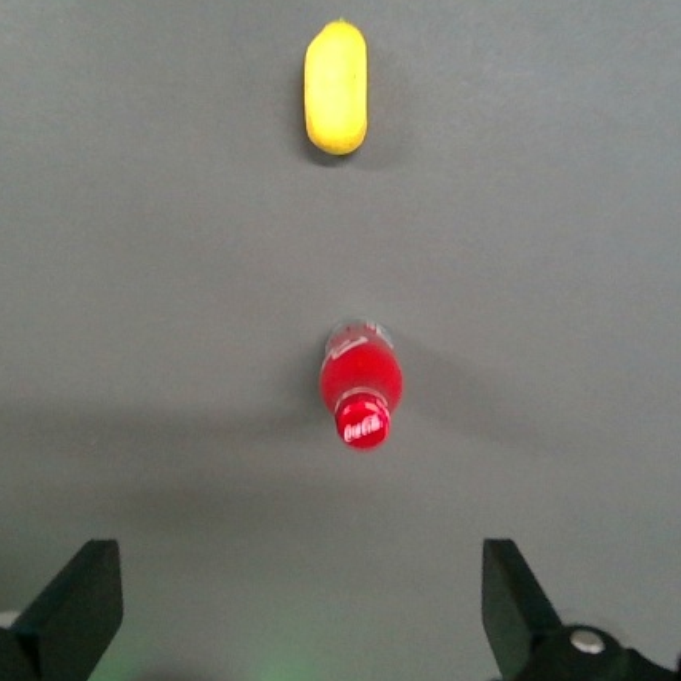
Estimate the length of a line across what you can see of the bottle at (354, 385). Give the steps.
Physical span: about 4.7 cm
Edge pixels: (321, 385), (401, 385)
Span in pixels = 401 - 321 = 80 px
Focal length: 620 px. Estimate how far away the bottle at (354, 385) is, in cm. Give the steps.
Depth = focal length * physical span / span in pixels = 620 * 4.7 / 80 = 36.4 cm
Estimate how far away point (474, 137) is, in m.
0.458
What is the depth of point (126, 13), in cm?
44.1
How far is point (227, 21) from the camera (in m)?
0.442
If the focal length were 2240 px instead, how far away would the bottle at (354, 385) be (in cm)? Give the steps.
Depth = focal length * physical span / span in pixels = 2240 * 4.7 / 80 = 131.6 cm
